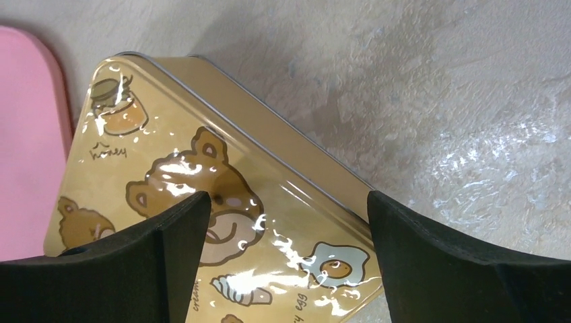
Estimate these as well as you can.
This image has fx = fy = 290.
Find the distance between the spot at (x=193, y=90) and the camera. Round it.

Approx. 14 centimeters

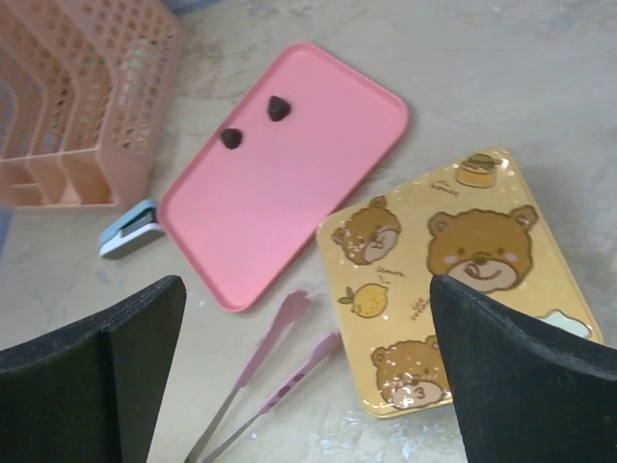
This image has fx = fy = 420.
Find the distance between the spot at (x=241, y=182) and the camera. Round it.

Approx. 53 centimeters

